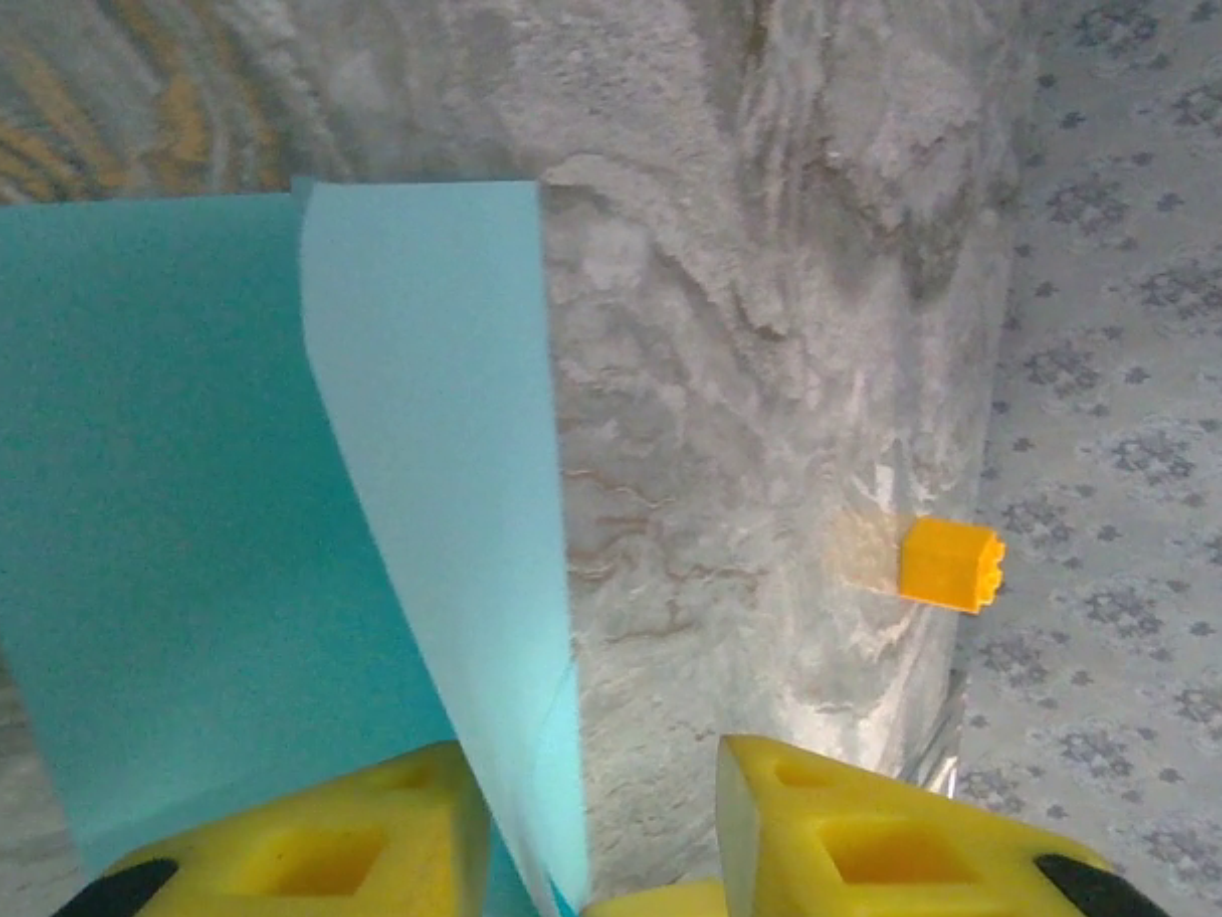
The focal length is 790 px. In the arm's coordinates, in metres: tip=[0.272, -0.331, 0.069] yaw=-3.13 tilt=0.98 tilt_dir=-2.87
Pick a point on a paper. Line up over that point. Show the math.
Paper: at (214, 658)
Going straight down, the gripper lands at: (333, 670)
Offset right in the image ≈ -0.018 m
Offset up in the image ≈ 0.008 m
Image right, in the arm's axes = (cos(yaw), sin(yaw)) = (cos(-3.13), sin(-3.13)) = (-1.000, -0.012)
Image up, in the arm's axes = (-sin(yaw), cos(yaw)) = (0.012, -1.000)
Move = offset right × image right + offset up × image up = -0.018 × (-1.000, -0.012) + 0.008 × (0.012, -1.000) = (0.018, -0.008) m
New position = tip + move = (0.272, -0.331) + (0.018, -0.008) = (0.290, -0.339) m
Length of the move = √(0.018² + (-0.008)²) = 0.01970 m
Lined up before moving (within 0.02 m)? 0.01970 < 0.02, so yes
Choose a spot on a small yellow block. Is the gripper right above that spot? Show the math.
Small yellow block: at (951, 558)
Going straight down, the gripper lands at: (333, 670)
Offset right in the image ≈ 0.334 m
Offset up in the image ≈ -0.070 m (measured in the arm's xy plane; from this camera angle, the point appears above the landing spot)
Image right, in the arm's axes = (cos(yaw), sin(yaw)) = (cos(-3.13), sin(-3.13)) = (-1.000, -0.012)
Image up, in the arm's axes = (-sin(yaw), cos(yaw)) = (0.012, -1.000)
Move = offset right × image right + offset up × image up = 0.334 × (-1.000, -0.012) + (-0.070) × (0.012, -1.000) = (-0.335, 0.066) m
New position = tip + move = (0.272, -0.331) + (-0.335, 0.066) = (-0.063, -0.265) m
Length of the move = √((-0.335)² + 0.066²) = 0.341 m
Lined up (within 0.02 m)? 0.341 ≥ 0.02, so no
